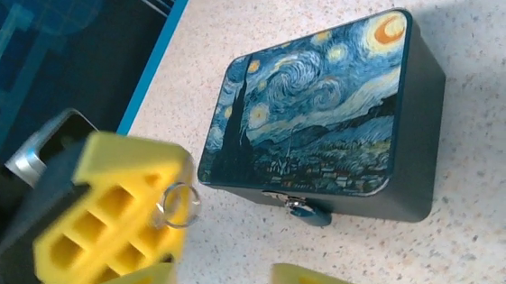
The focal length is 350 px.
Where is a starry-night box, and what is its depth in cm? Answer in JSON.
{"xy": [324, 127], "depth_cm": 23.9}
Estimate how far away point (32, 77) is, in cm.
61.9
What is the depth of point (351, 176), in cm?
21.1
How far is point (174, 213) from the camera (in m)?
0.13
